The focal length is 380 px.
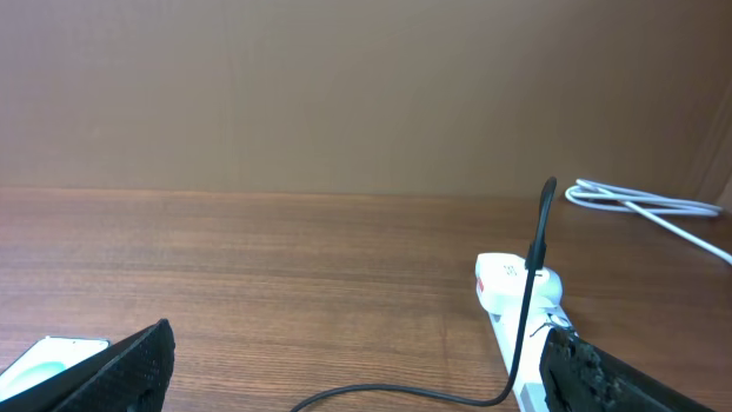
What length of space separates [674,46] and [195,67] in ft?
2.248

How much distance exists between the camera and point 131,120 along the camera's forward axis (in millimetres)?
602

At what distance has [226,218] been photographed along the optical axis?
0.562 metres

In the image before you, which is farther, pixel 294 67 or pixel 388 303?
pixel 294 67

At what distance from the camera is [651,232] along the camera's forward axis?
539mm

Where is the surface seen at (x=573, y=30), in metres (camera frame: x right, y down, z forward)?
(0.287, -0.243, 0.528)

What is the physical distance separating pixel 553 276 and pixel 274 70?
458 millimetres

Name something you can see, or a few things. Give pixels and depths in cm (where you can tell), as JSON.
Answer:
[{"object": "socket", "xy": [503, 283], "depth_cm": 33.7}, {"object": "charger cable", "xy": [386, 389]}, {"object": "phone", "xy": [51, 350], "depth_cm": 32.4}]

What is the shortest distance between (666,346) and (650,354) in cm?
2.5

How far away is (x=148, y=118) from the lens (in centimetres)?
60.0

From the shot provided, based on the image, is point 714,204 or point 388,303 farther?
point 714,204

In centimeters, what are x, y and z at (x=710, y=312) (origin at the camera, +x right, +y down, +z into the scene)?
(34.8, 10.8, 38.9)

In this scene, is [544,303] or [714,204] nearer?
[544,303]

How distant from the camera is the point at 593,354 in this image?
0.254 feet

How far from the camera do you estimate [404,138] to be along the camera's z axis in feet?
1.979

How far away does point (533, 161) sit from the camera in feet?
2.019

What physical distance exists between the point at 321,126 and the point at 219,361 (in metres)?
0.382

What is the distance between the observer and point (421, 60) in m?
0.551
